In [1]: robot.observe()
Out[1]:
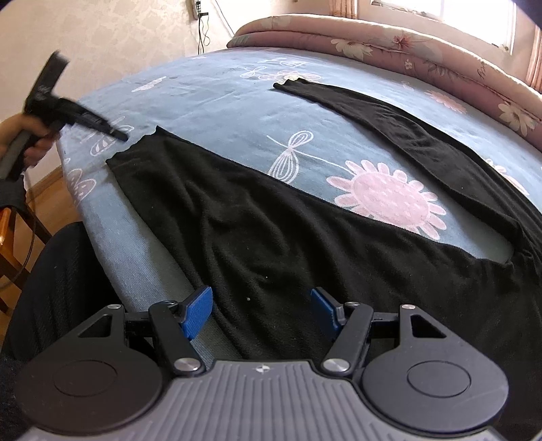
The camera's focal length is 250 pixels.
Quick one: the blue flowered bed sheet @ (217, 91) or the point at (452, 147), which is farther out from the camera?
The blue flowered bed sheet @ (217, 91).

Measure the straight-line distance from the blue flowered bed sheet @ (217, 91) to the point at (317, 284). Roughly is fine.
51 centimeters.

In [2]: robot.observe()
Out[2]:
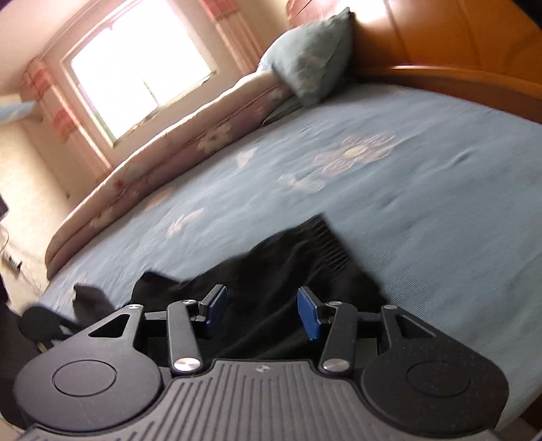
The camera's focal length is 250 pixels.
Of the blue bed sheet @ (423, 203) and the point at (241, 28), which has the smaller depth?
The blue bed sheet @ (423, 203).

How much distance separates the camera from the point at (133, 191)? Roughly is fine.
106 centimeters.

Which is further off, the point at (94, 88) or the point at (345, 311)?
The point at (94, 88).

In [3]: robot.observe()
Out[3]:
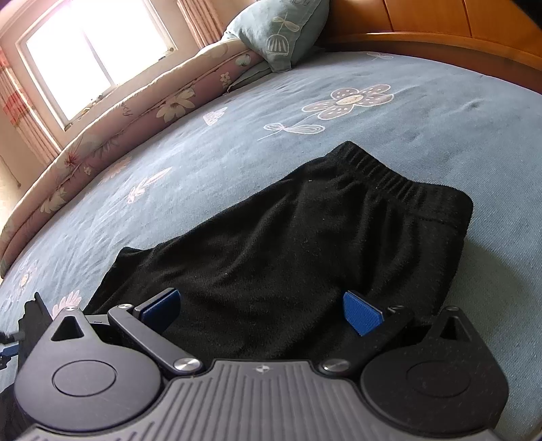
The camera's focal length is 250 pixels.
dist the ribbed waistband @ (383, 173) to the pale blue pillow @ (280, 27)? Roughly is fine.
80 centimeters.

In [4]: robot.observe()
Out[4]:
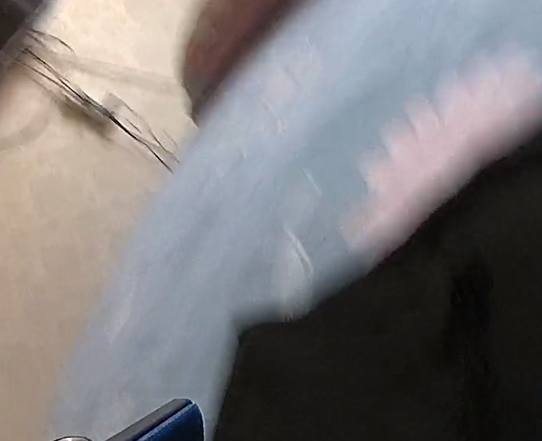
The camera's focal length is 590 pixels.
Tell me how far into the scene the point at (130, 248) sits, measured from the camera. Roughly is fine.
131 centimeters.

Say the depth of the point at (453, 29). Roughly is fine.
39 centimeters.

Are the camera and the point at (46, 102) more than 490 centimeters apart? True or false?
False.

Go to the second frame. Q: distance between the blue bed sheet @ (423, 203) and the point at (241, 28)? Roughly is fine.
245 centimeters.

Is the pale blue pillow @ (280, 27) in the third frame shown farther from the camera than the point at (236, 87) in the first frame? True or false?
True.

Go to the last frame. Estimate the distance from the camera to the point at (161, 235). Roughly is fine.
97 centimeters.

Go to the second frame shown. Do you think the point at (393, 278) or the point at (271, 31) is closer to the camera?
The point at (393, 278).

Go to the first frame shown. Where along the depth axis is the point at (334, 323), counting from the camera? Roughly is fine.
9 centimeters.

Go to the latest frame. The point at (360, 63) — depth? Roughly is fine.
53 centimeters.

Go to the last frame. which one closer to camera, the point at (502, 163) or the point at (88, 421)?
The point at (502, 163).

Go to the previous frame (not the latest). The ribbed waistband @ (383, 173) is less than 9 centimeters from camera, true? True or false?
False.

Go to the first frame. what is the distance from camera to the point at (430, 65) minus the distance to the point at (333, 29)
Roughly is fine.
-17 centimeters.

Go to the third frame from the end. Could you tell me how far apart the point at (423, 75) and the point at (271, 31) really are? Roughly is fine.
213 centimeters.

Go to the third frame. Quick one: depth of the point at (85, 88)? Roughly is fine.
178 centimeters.

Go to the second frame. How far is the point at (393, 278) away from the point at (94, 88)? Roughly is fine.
315 centimeters.

